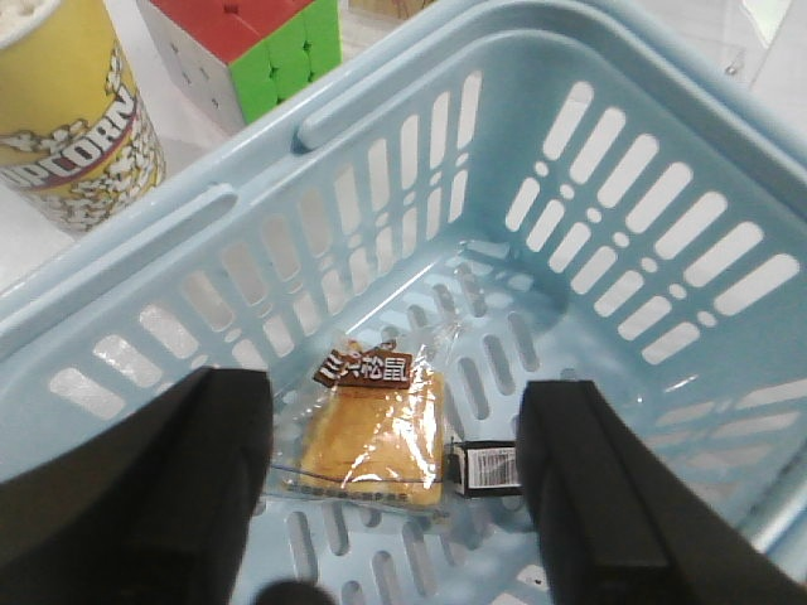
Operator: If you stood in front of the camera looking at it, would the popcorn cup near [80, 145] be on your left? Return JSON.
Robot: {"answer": "no"}
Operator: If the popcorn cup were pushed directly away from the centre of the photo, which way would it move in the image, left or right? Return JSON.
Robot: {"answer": "left"}
